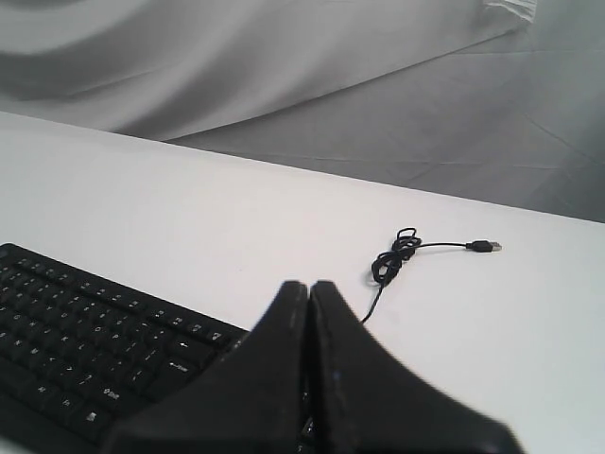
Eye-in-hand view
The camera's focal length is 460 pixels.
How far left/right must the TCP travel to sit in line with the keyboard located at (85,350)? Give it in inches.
For the keyboard located at (85,350): 6.4in to the left.
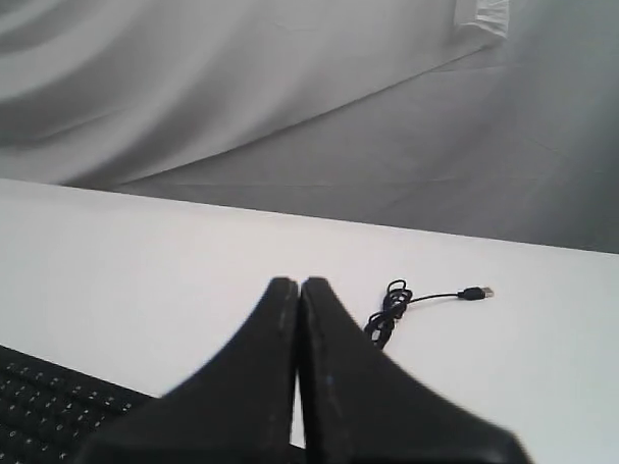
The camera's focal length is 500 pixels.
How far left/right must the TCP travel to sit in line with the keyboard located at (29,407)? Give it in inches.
For the keyboard located at (29,407): 8.7in to the left.
